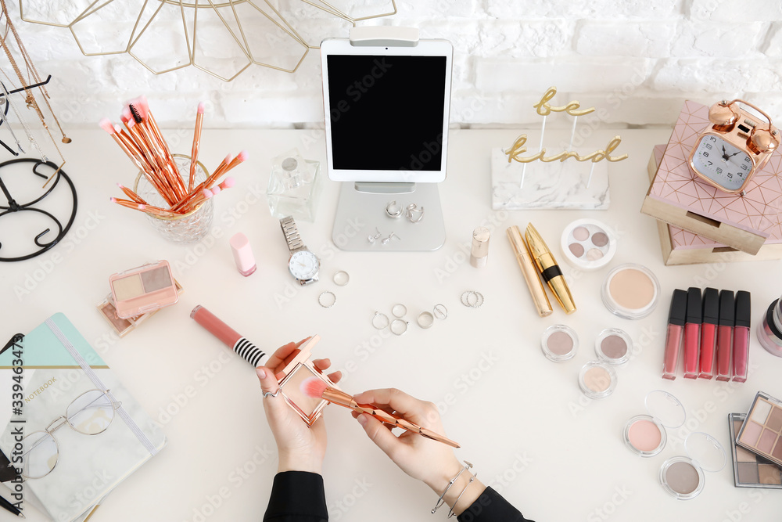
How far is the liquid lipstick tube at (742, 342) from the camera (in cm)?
100.3
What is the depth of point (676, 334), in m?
1.016
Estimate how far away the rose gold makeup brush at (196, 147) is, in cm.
104.3
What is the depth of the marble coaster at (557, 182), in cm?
117.3
